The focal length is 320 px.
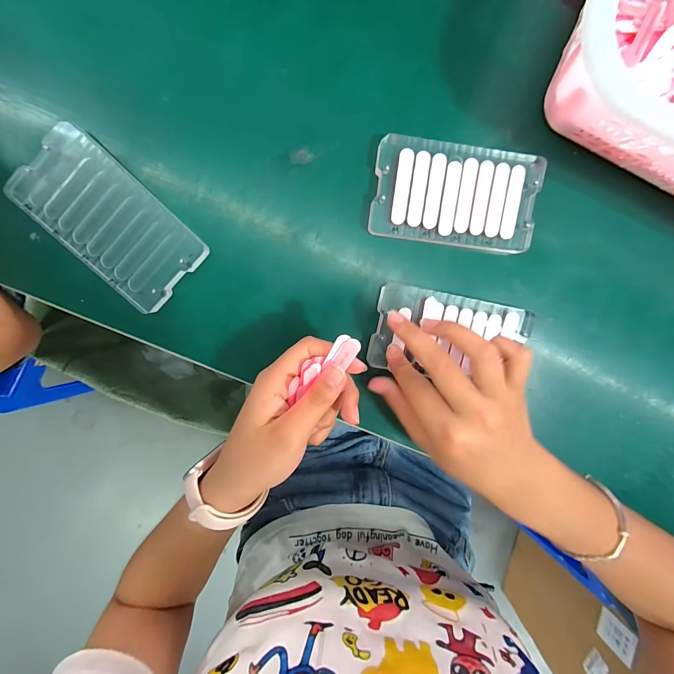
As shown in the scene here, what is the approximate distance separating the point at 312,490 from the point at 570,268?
340 mm

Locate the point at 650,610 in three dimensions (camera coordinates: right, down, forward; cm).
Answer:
(23.5, 20.5, 23.9)

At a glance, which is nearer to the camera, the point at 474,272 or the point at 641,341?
the point at 474,272

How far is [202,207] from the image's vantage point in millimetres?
235

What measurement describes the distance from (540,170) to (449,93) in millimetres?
88

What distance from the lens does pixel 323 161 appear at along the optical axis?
0.236 meters

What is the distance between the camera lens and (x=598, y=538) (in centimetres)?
23.2

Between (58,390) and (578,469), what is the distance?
2.842 feet

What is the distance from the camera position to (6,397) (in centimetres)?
56.4

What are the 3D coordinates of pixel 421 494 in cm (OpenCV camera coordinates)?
(10.2, 19.1, 38.6)

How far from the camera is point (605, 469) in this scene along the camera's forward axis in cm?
29.4

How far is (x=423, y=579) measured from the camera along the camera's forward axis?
259mm

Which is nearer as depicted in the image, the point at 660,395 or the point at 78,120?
the point at 78,120

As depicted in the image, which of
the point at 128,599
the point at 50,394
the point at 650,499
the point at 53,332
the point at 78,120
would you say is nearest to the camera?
the point at 78,120

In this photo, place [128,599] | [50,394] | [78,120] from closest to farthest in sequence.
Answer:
[78,120]
[128,599]
[50,394]

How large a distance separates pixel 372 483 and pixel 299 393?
201 millimetres

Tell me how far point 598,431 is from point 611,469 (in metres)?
0.039

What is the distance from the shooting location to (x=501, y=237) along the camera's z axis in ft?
0.790

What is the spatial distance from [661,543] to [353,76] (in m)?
0.426

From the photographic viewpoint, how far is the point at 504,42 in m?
0.230

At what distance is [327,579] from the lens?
236mm

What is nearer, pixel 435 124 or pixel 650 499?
pixel 435 124

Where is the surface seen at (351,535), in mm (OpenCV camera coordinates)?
(14, 202, 324)
